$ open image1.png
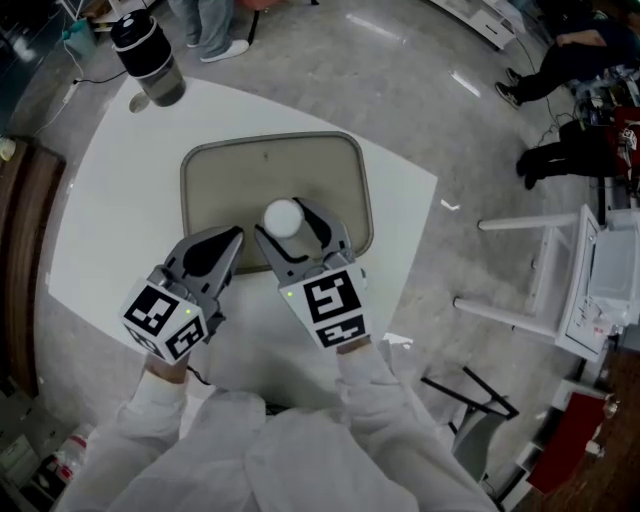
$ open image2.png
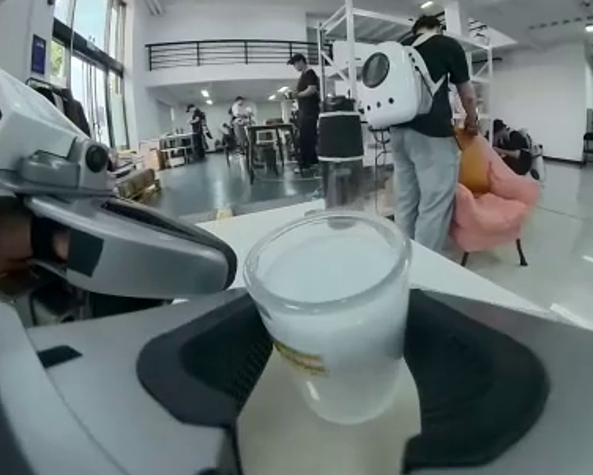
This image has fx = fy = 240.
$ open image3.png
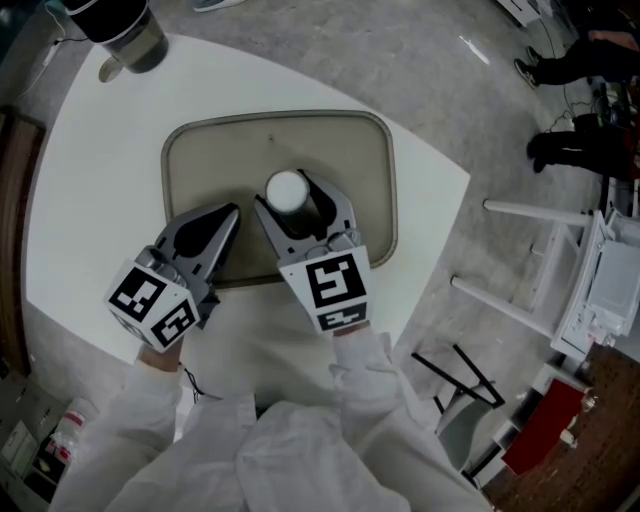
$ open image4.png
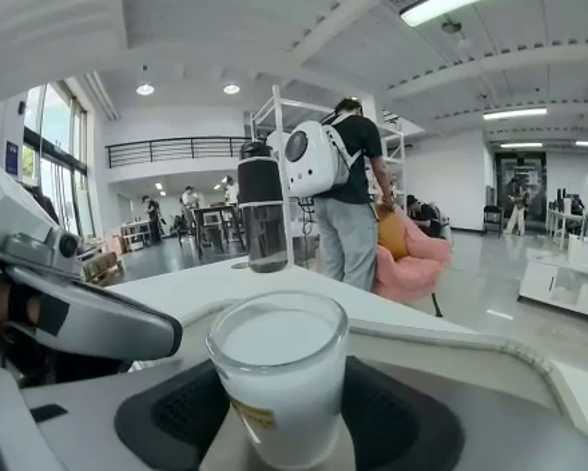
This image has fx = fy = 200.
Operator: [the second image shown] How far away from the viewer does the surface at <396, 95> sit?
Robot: 34.4 inches
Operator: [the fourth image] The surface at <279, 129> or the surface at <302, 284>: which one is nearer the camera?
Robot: The surface at <302, 284>
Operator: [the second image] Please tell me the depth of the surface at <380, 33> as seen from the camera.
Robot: 64.4 inches
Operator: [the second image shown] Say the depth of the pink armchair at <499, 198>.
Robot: 47.4 inches
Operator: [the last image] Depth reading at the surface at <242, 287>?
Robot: 13.3 inches
